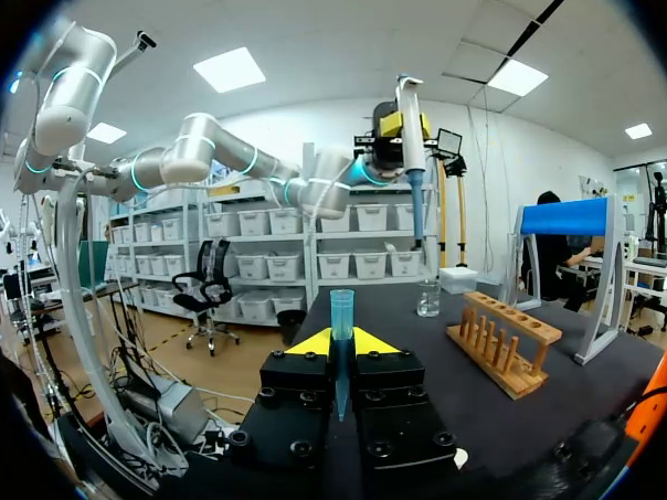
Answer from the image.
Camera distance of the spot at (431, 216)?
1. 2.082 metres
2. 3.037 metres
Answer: 1
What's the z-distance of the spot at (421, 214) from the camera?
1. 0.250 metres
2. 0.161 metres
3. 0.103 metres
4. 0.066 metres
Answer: 1
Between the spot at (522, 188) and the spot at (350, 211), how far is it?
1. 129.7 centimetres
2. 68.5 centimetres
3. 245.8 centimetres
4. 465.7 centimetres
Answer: 3
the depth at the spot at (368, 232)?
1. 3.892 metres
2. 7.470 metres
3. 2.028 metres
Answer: 3
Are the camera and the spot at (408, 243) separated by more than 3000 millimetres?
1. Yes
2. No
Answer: 2
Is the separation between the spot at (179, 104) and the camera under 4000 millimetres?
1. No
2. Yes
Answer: 2
